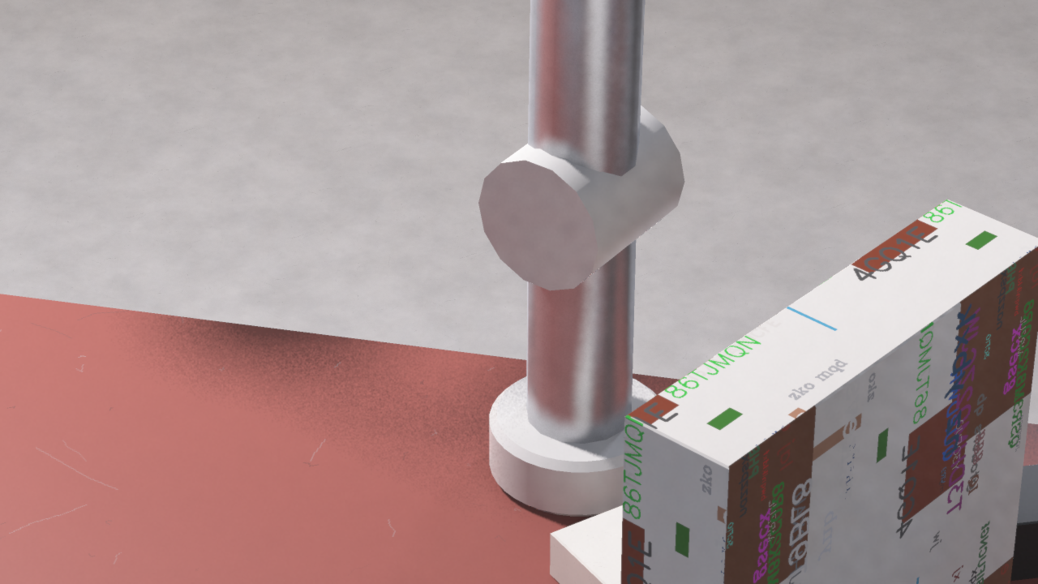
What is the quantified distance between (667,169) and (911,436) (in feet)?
1.097

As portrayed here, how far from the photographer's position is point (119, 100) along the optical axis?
3.891 meters

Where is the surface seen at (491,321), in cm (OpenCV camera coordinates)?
(-2.9, 3.2, 349.3)

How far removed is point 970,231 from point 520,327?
216.9 centimetres

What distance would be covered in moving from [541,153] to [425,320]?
1.940m

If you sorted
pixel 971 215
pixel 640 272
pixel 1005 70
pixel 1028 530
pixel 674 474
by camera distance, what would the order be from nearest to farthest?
1. pixel 674 474
2. pixel 971 215
3. pixel 1028 530
4. pixel 640 272
5. pixel 1005 70

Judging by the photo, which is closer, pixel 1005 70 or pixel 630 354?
pixel 630 354

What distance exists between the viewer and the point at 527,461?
164.1cm

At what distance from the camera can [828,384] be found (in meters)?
1.233

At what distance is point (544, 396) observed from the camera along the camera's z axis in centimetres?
164.0

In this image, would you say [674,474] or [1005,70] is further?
[1005,70]

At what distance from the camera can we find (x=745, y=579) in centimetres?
123.0

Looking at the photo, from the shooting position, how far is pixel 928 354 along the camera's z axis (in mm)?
1275

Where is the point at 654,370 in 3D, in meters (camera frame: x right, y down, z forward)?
(0.143, 0.083, 3.417)

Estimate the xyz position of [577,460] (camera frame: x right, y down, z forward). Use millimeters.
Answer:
(30, 85, 1636)

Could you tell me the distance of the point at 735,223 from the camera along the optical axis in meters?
3.661

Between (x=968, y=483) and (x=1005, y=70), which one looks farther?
(x=1005, y=70)

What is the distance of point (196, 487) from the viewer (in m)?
1.674

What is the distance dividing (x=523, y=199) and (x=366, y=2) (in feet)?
8.395

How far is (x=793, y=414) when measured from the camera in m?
1.216

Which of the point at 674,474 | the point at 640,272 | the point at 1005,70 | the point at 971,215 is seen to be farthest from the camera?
the point at 1005,70

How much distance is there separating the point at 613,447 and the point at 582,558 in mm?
84

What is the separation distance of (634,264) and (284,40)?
2.445 meters
